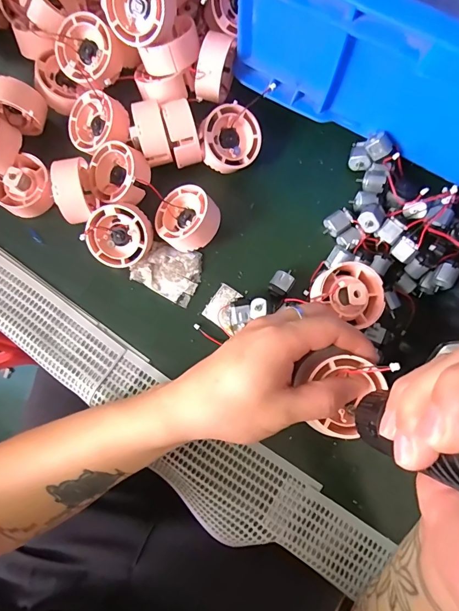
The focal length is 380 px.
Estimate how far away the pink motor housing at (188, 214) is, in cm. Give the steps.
Edges: (186, 184), (186, 251)
Real span ≈ 6.1 cm
Span in pixels = 251 - 184 = 67 px
Depth = focal length · real span / span in pixels = 380 · 6.1 / 67 = 34.6 cm
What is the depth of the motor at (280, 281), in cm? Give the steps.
Edges: (288, 272), (274, 294)
Real span ≈ 2.4 cm
Span in pixels = √((288 - 274)² + (294 - 272)²) = 26 px
Depth = focal length · real span / span in pixels = 380 · 2.4 / 26 = 35.1 cm
